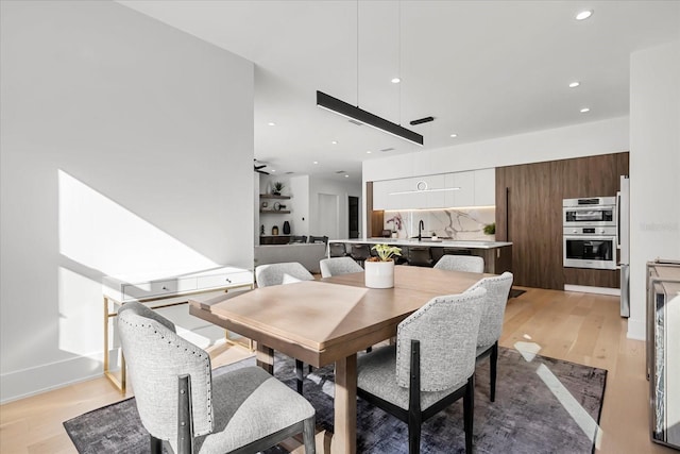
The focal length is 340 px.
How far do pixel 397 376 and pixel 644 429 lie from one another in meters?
1.62

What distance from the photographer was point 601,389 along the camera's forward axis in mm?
2352

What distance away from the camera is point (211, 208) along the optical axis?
3.22 m

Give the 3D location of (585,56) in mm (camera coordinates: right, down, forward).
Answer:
(2477, -1712, 3463)

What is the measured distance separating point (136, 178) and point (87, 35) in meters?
1.06

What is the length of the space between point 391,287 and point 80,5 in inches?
117

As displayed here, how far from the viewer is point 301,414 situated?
1.27m

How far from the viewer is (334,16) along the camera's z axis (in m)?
2.77

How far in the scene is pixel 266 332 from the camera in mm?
1384

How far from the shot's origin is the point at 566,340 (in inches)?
132

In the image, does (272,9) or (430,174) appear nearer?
(272,9)

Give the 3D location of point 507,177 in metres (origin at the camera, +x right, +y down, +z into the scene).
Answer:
(3.13, -0.93, 6.44)

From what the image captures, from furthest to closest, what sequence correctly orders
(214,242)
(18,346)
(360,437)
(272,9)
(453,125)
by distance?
(453,125), (214,242), (272,9), (18,346), (360,437)

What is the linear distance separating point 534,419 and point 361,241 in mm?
4435

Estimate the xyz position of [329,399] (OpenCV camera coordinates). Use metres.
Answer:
(-0.07, 1.11, 2.22)

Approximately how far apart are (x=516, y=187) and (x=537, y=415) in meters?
5.09

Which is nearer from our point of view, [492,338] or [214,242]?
[492,338]

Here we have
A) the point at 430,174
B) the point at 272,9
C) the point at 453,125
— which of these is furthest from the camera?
the point at 430,174

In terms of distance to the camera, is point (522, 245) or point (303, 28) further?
point (522, 245)

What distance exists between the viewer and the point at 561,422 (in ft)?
6.43

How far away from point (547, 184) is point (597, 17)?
11.9 ft

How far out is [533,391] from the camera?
233 cm

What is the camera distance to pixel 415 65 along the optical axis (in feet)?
11.9
